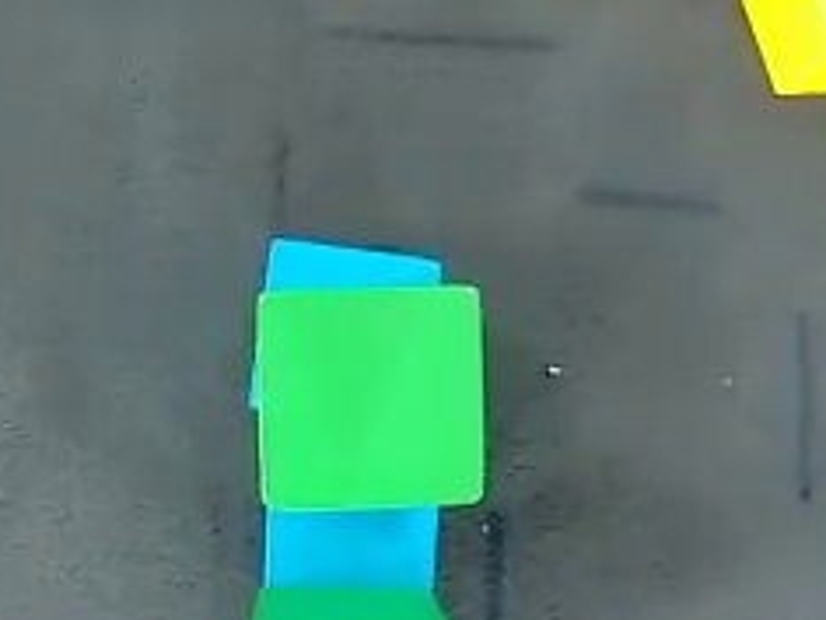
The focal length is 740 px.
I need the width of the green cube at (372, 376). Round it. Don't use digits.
One inch
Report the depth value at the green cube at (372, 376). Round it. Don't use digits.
Four inches
